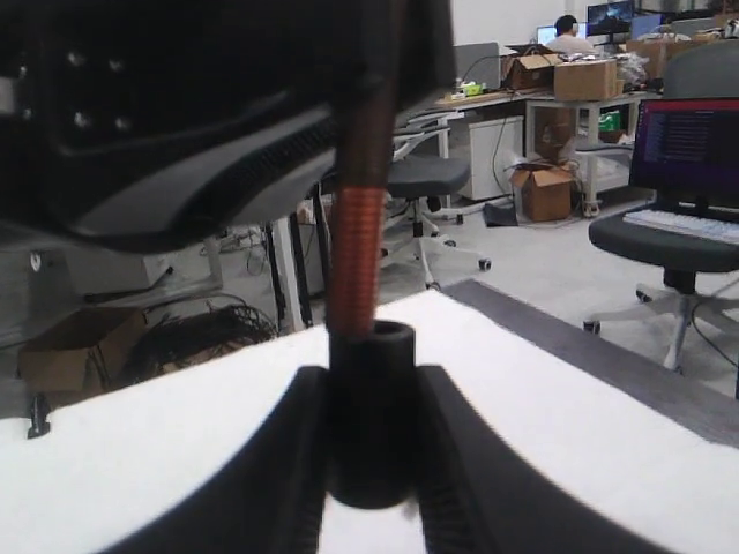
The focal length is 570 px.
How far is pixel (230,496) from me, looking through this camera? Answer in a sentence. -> From the viewpoint of this photo, pixel (230,496) is 71 millimetres away.
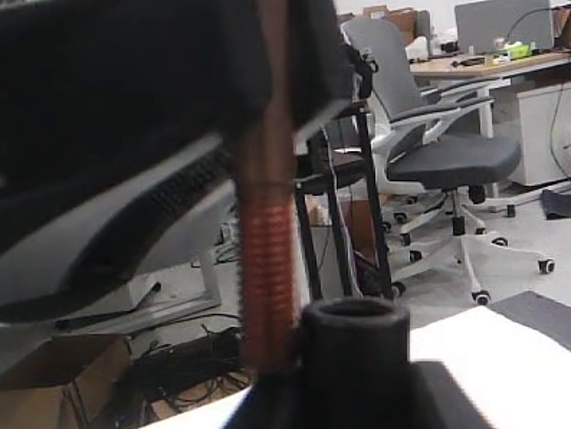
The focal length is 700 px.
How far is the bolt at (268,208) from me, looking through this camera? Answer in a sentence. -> From the viewpoint of this photo, the bolt at (268,208) is 104 millimetres away.
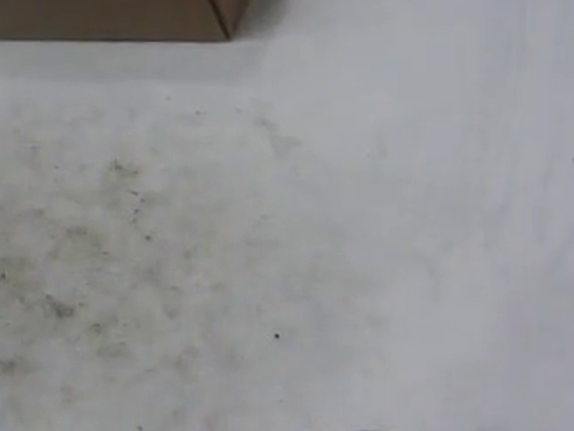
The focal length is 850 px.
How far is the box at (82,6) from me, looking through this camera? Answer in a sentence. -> From the viewpoint of this photo, the box at (82,6) is 427 millimetres away.
